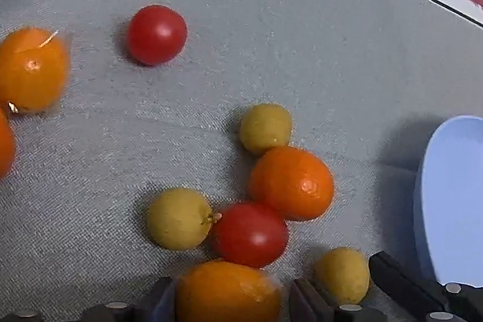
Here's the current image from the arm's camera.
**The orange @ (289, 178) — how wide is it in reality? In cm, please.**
I'd say 3.9 centimeters.

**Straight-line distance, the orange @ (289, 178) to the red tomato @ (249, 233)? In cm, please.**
Approximately 3.1 centimeters.

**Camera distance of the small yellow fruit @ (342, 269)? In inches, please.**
Maybe 7.4 inches.

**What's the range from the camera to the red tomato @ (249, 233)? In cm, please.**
Looks like 17.4 centimeters.

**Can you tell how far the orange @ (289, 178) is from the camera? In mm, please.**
Around 184 millimeters.

